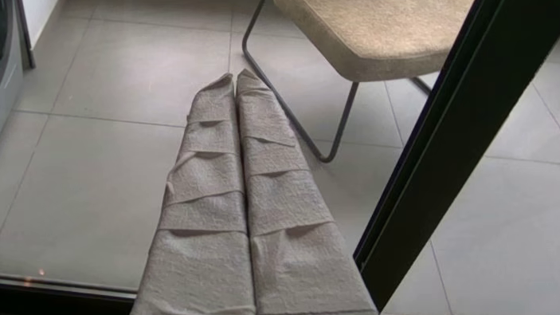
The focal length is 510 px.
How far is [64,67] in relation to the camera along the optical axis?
171.2 cm

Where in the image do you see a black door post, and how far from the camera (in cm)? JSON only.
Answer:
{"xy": [500, 66], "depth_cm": 64.9}

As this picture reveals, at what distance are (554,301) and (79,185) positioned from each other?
4.226ft

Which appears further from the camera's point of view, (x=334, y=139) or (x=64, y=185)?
(x=334, y=139)

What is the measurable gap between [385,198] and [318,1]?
2.843ft

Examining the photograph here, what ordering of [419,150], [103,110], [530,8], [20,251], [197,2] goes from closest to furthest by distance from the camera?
[530,8] < [419,150] < [20,251] < [103,110] < [197,2]

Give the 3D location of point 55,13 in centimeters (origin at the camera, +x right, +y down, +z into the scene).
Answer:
(-89.7, -57.2, 188.2)

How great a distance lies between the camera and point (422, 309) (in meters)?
1.347

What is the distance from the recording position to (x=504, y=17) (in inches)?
23.81

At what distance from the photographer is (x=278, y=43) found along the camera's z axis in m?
1.984

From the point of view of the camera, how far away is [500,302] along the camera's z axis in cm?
139.9

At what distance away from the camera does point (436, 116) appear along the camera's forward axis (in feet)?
2.368

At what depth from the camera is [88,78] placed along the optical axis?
66.91 inches

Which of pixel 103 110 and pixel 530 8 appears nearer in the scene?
pixel 530 8

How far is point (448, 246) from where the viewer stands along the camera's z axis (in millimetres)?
1492

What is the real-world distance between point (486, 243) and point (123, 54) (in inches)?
51.97

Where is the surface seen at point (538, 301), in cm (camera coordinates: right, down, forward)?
(63.2, 35.7, 142.2)

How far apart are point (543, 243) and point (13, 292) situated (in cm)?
139.1
